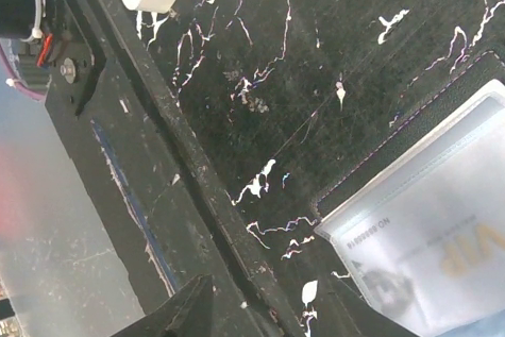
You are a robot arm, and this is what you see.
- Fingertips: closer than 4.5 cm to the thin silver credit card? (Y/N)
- N
